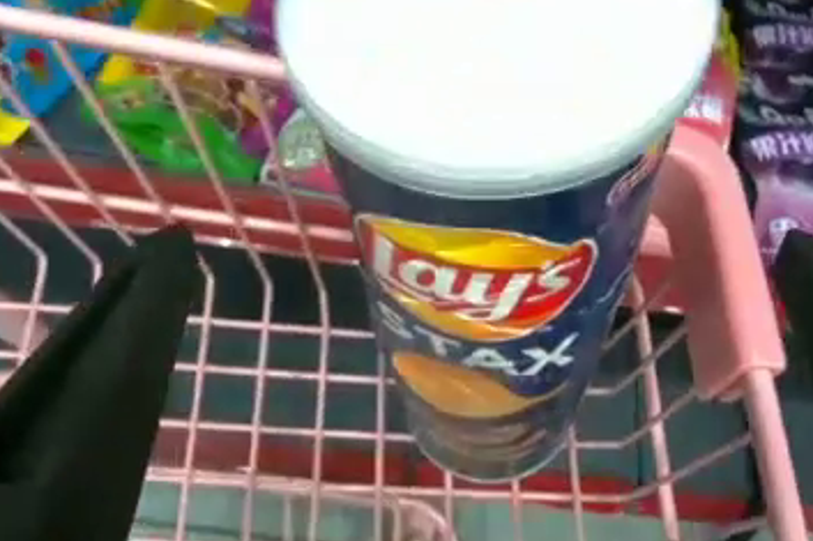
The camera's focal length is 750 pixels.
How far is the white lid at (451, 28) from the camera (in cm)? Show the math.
Real size ≈ 7.0 cm
Endpoints: (277, 28), (715, 28)
Size in pixels = 715 - 277 = 438 px
Distance from the camera = focal length · real size / size in pixels = 750 · 7.0 / 438 = 12.0 cm
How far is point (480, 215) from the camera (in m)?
0.119
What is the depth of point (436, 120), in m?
0.114
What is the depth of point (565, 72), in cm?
11.6
